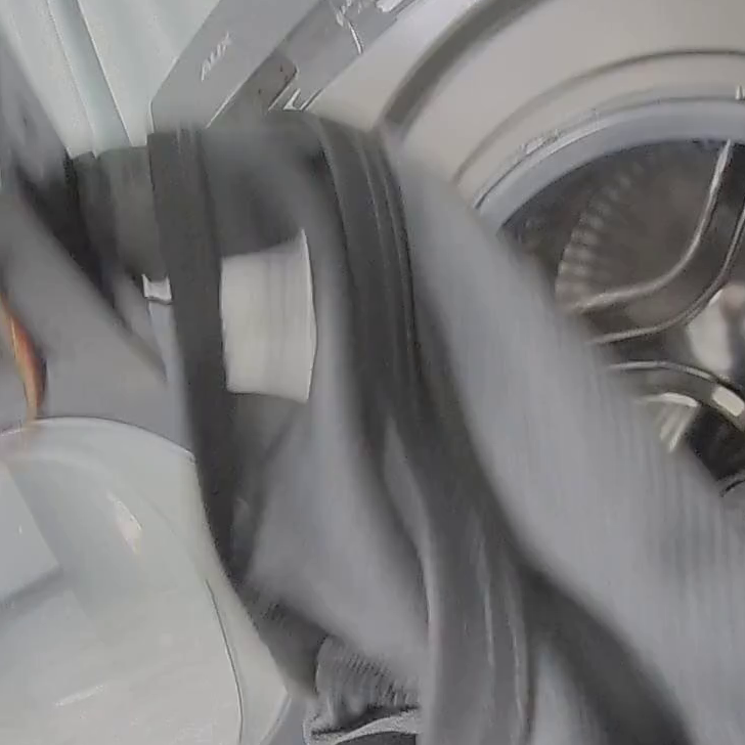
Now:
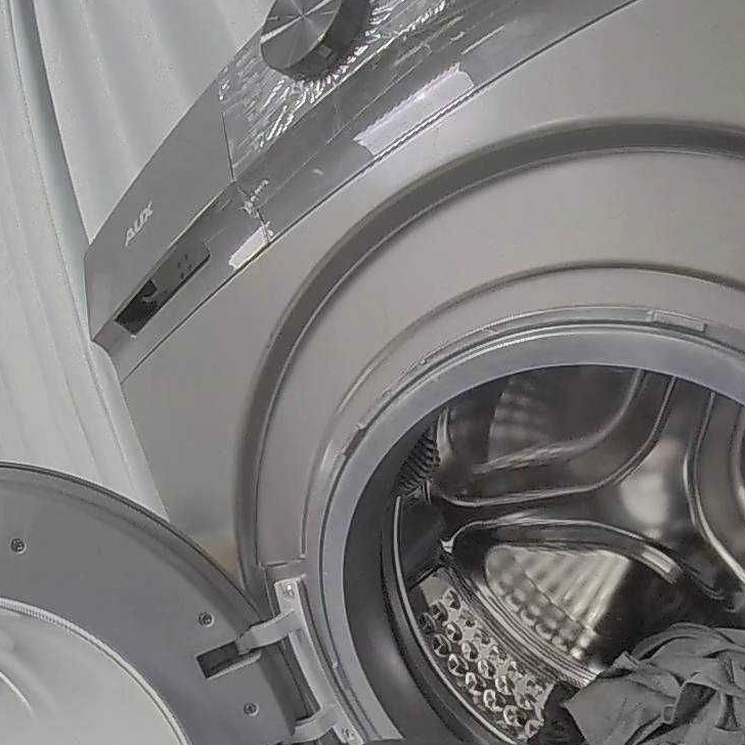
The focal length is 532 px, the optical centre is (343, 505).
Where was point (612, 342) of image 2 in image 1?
[703, 117]
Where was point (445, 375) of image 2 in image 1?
[546, 159]
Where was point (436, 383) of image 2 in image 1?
[537, 167]
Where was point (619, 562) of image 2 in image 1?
[688, 408]
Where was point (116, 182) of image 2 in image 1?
[151, 65]
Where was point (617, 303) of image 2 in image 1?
[707, 84]
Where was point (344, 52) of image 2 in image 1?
out of view
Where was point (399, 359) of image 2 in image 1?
[497, 150]
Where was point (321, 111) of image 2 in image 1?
out of view
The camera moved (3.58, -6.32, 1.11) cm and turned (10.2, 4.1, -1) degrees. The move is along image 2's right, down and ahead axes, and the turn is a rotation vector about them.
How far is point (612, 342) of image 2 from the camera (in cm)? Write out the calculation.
Same point in image 1: (703, 117)
Lens distortion: too large to triangulate
Estimated depth ≈ 18.7 cm
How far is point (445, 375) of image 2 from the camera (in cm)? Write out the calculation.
Same point in image 1: (546, 159)
Lens distortion: too large to triangulate
Estimated depth ≈ 23.6 cm
